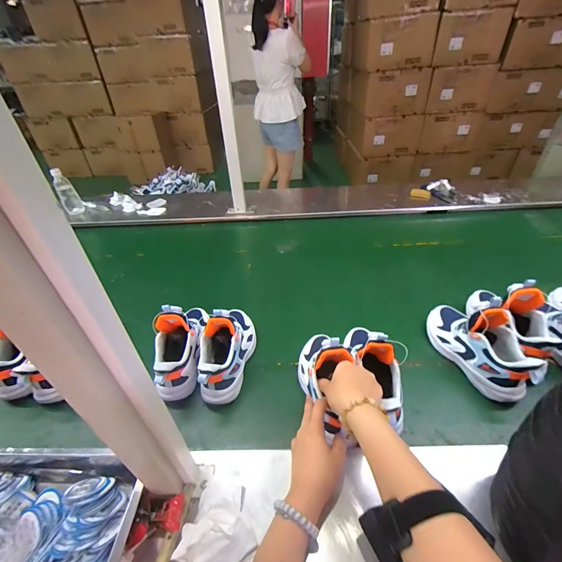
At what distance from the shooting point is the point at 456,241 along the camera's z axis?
93.7 cm

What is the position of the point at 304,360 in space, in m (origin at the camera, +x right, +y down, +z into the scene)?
(0.046, 0.156, 0.581)

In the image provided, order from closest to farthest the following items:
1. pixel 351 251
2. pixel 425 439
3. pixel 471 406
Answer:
pixel 425 439 < pixel 471 406 < pixel 351 251

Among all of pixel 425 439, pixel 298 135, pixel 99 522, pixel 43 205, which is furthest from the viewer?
pixel 298 135

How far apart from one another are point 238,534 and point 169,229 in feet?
3.115

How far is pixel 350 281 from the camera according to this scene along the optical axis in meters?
0.881

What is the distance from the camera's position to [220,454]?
0.448 meters

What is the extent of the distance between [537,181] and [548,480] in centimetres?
174.5

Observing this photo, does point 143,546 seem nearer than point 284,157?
Yes

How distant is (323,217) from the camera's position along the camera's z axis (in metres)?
1.050

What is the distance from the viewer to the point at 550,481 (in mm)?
302

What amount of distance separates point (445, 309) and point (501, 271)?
322 millimetres

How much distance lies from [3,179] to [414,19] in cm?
289.5

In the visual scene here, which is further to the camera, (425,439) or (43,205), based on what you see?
(425,439)

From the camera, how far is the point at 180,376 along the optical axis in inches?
21.08

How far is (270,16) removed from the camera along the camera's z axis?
159.4 centimetres

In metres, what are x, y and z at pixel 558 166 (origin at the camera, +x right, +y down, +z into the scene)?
(1.317, -0.543, 1.430)

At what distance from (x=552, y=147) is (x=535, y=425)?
1.706 meters

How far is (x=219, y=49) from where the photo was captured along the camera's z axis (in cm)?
81.3

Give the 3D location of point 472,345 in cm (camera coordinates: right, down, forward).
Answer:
(34.6, 11.7, 54.1)

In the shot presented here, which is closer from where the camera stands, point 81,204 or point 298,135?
point 81,204

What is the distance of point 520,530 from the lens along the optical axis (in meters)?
0.329

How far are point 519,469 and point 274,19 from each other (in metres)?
2.073
